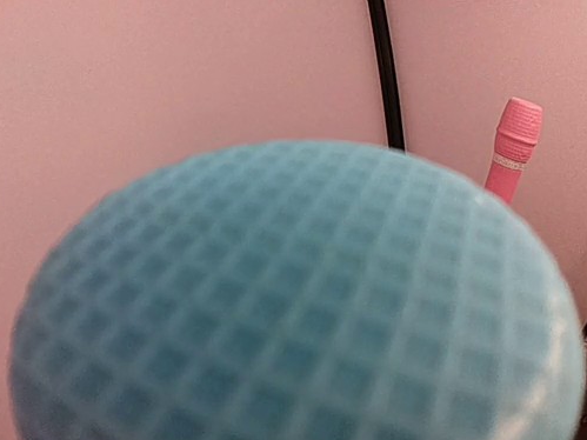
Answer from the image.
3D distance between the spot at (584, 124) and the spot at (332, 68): 0.525m
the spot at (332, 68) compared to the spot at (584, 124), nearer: The spot at (584, 124)
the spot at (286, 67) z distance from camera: 0.733m
